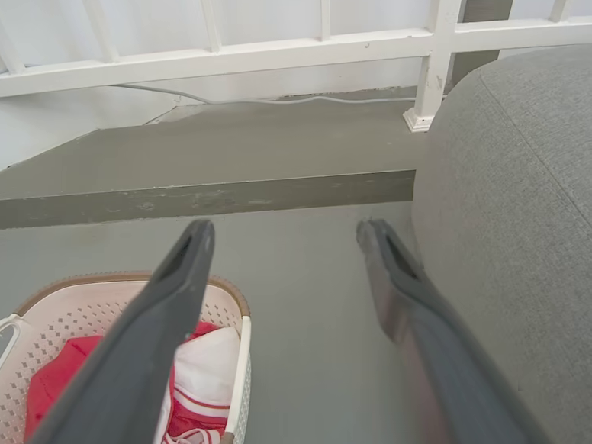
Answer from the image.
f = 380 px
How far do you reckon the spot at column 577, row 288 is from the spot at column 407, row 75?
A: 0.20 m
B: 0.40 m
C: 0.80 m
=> C
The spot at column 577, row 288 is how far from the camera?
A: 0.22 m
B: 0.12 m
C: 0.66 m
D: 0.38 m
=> A
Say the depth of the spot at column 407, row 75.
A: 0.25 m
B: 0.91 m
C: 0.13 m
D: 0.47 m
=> B
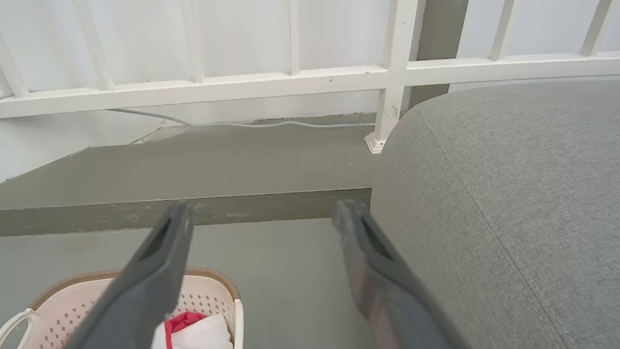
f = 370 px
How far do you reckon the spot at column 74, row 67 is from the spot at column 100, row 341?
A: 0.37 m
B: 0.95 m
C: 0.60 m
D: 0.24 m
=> B
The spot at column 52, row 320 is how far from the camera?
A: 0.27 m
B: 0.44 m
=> B
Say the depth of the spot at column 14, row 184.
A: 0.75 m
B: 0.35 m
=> A
